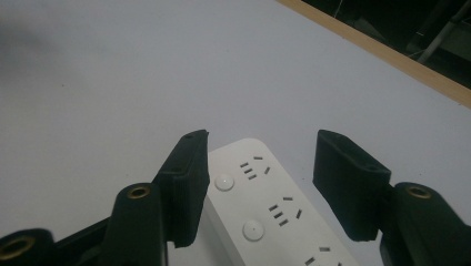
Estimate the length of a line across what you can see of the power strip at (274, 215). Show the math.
True size: about 7.1 cm
Endpoints: (227, 252), (302, 194)
Apparent size = sqrt((302 - 227)^2 + (252 - 194)^2) = 95 px
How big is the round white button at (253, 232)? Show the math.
True size: about 1.3 cm
Endpoints: (253, 221), (253, 241)
Apparent size = 241 - 221 = 20 px
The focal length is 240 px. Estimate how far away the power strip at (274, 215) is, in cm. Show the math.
Depth = focal length * true size / apparent size = 240 * 7.1 / 95 = 17.9 cm
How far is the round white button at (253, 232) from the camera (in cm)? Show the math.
Depth = focal length * true size / apparent size = 240 * 1.3 / 20 = 15.6 cm
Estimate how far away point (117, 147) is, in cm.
23.4
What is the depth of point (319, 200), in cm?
22.4
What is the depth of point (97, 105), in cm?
26.6
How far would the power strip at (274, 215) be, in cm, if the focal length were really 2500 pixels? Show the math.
Depth = focal length * true size / apparent size = 2500 * 7.1 / 95 = 186.8 cm
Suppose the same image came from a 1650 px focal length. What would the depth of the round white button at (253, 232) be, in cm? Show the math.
Depth = focal length * true size / apparent size = 1650 * 1.3 / 20 = 107.2 cm
